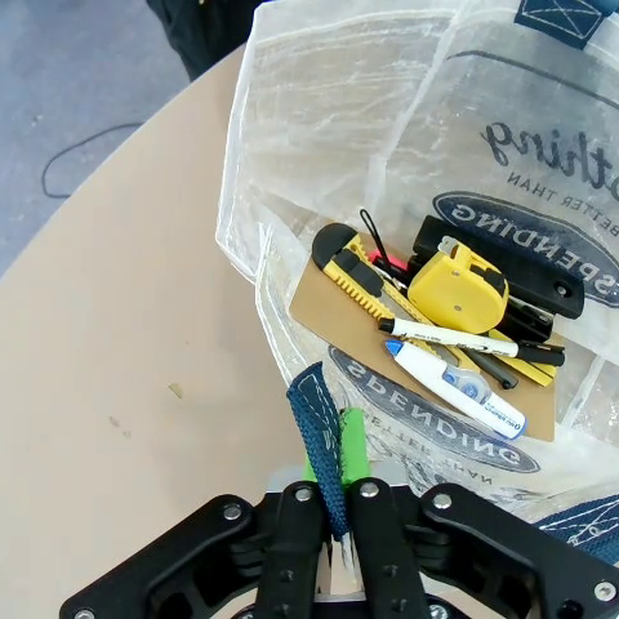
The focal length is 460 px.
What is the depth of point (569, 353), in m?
0.258
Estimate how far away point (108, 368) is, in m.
0.330
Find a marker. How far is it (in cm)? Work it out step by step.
Position in the image: (461, 387)
Edges: (445, 401), (465, 370)
Size in pixels = sqrt((465 - 445)^2 + (401 - 370)^2) = 37 px
True size: about 1.7 cm
Distance from the camera = focal length * true size / size in pixels = 460 * 1.7 / 37 = 21.1 cm
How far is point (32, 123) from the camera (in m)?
1.262
